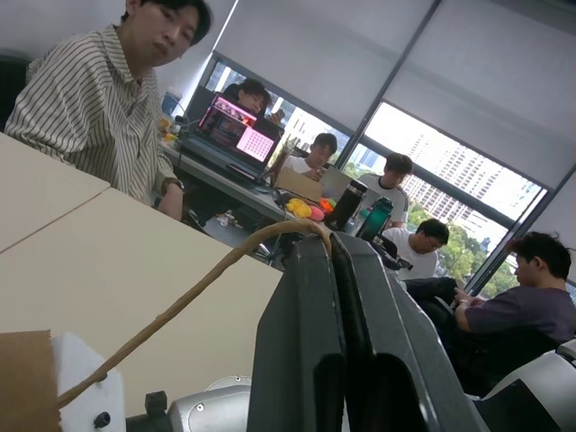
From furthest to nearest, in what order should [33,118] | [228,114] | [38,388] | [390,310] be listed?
[228,114] → [33,118] → [38,388] → [390,310]

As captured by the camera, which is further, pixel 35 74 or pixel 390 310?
pixel 35 74

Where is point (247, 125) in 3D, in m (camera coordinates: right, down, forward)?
(-0.152, -0.354, 1.358)

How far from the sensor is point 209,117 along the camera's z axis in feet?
4.342

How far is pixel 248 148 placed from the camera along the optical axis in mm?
1375

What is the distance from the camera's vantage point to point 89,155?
0.816 meters

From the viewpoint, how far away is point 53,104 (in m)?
0.702

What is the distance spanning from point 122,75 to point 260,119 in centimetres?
61.6

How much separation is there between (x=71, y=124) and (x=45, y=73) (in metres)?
0.106

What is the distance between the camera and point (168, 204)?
3.291 feet

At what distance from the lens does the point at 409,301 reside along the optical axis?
0.069m

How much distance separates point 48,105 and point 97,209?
33.7cm

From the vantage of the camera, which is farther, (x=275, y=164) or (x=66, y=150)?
(x=275, y=164)

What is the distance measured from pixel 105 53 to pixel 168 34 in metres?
0.148

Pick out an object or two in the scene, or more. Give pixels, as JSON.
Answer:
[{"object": "cord handle", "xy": [179, 301]}]

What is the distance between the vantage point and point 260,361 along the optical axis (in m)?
0.068

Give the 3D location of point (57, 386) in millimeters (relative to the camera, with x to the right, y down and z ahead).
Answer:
(-91, 66, 139)

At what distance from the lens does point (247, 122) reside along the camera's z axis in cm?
135.6
